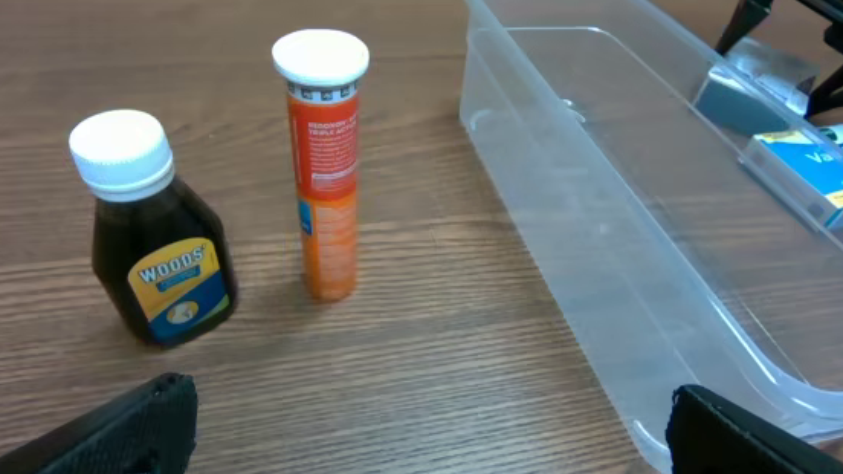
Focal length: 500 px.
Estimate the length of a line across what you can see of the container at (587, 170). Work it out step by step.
True size ≈ 16.1 cm
Opposite edges: (545, 279), (819, 133)
Size in the image = sqrt((819 - 545)^2 + (279 - 133)^2) = 310 px
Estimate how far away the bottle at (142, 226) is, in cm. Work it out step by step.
True size ≈ 4.4 cm
Opposite edges: (93, 251), (199, 198)
Size in the image = sqrt((199 - 93)^2 + (251 - 198)^2) = 119 px
Depth = focal length * true size / size in the image = 500 * 4.4 / 119 = 18.5 cm
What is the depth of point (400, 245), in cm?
29.6
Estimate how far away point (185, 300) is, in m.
0.22
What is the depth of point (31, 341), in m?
0.23
